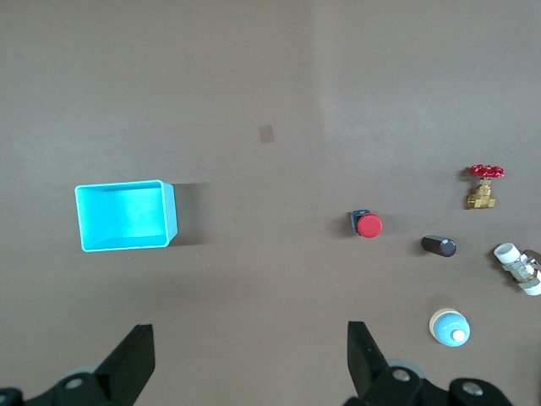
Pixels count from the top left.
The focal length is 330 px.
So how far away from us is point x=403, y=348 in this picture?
60.5 centimetres
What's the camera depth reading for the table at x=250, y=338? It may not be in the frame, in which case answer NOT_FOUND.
61.0 centimetres
